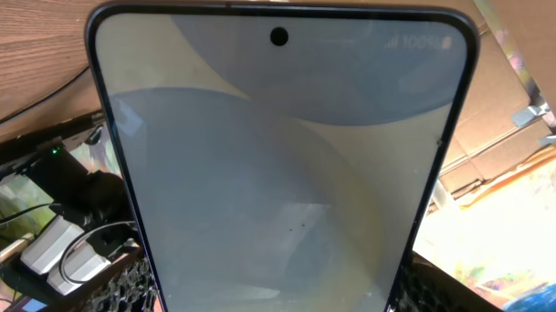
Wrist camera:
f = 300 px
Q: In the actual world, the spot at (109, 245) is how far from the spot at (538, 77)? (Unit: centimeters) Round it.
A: 99
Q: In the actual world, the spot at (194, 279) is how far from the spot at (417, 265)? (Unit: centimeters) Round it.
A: 6
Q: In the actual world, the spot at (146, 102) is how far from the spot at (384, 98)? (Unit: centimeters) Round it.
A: 5
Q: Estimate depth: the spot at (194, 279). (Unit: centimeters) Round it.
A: 9
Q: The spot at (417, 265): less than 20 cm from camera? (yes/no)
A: Yes.
